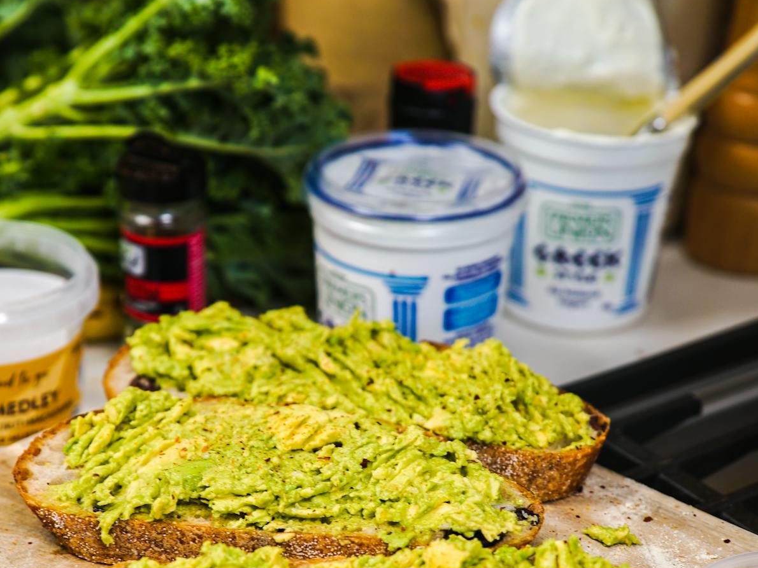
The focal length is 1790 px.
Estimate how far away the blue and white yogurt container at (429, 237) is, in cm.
79.9
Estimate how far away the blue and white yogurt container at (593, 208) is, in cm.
86.0
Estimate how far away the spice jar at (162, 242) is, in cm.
80.9
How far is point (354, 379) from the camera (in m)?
0.73
